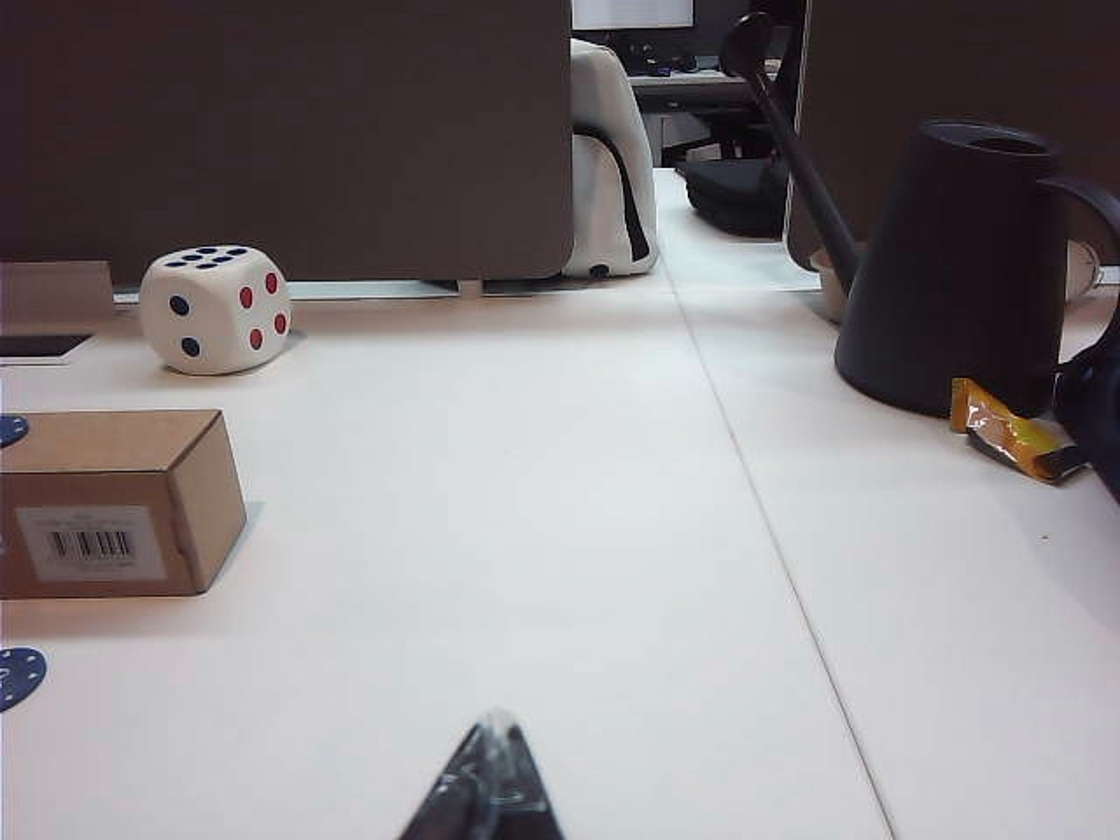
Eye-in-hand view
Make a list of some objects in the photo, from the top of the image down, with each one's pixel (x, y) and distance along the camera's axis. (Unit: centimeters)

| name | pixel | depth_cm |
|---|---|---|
| computer monitor | [874, 70] | 67.7 |
| computer monitor | [329, 139] | 70.4 |
| black bag | [737, 196] | 96.3 |
| white backpack | [615, 207] | 79.1 |
| black gooseneck kettle | [961, 272] | 51.5 |
| white dice | [205, 308] | 58.7 |
| blue poker chip | [13, 427] | 38.2 |
| orange snack wrapper | [1042, 450] | 47.6 |
| brown cardboard box | [107, 503] | 35.4 |
| blue poker chip | [21, 669] | 33.1 |

